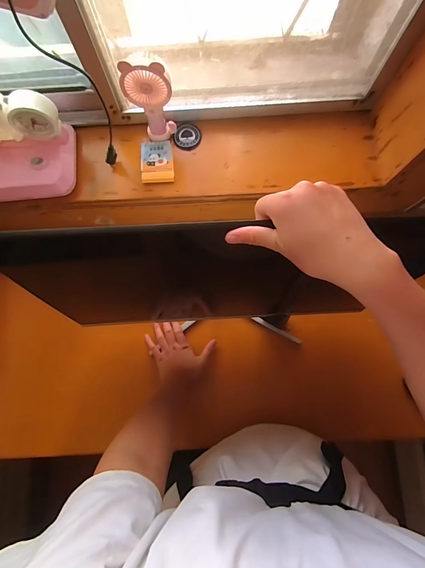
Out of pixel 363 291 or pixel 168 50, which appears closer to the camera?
pixel 363 291

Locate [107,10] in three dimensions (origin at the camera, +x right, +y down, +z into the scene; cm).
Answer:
(-28.4, -73.6, 81.2)

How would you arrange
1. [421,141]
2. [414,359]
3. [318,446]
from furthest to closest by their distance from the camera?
[421,141], [318,446], [414,359]

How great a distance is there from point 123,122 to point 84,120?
0.276ft

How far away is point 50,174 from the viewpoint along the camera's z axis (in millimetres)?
573

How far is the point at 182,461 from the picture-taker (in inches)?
27.53

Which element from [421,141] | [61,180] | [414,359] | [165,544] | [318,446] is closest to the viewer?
[165,544]

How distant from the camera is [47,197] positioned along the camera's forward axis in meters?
0.589

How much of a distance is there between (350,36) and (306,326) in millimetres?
671

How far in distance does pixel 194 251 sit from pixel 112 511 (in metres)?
0.483

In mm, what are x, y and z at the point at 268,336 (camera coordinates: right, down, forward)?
(124, 115, 659)

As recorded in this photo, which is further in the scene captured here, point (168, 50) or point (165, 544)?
point (168, 50)

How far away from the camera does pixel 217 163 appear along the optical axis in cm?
61.7

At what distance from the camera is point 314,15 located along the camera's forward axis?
2.442 feet

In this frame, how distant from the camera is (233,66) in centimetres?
70.8

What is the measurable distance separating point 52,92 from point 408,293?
0.671 m

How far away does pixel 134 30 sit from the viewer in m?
0.846

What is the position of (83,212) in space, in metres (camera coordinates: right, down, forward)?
(-0.279, -0.153, 0.647)

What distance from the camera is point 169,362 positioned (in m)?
0.615

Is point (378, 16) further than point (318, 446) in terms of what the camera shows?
Yes

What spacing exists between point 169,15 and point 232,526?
3.415 feet

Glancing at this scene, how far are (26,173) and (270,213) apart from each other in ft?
1.728

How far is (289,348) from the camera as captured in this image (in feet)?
2.156
